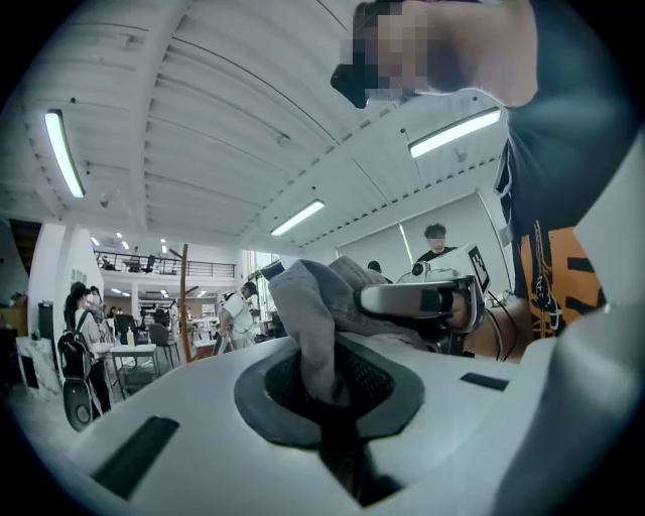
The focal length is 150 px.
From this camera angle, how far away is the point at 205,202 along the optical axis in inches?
76.92

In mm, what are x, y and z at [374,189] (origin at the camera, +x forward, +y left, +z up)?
(2512, -889, 1210)

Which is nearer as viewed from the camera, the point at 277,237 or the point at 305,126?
the point at 305,126

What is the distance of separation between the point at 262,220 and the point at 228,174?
1252 millimetres

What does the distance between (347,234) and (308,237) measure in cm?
107.6

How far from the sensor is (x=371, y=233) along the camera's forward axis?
3494 millimetres

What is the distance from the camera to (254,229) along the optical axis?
2.783 metres

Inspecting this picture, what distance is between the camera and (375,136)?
1456mm

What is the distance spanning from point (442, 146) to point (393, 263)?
2464mm

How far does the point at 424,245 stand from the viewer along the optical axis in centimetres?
293.0

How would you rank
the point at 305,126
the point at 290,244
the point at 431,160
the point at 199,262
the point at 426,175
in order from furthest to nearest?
the point at 199,262 > the point at 290,244 > the point at 426,175 > the point at 431,160 > the point at 305,126

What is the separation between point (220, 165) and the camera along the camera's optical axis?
1.456m

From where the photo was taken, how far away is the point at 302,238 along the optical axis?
4.179 meters

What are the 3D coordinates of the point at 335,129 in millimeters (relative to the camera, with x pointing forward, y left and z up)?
(1347, -114, 1376)

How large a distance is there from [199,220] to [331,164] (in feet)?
8.324

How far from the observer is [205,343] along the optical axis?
2.023 metres

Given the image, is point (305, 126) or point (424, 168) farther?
point (424, 168)

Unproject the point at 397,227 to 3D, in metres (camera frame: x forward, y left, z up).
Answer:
(3.244, -1.666, 0.696)

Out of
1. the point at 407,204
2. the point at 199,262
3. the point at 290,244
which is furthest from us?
the point at 199,262

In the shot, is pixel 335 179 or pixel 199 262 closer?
pixel 335 179

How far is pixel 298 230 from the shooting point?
11.892 feet

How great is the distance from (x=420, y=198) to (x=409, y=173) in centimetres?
83.9

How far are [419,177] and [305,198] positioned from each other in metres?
2.059
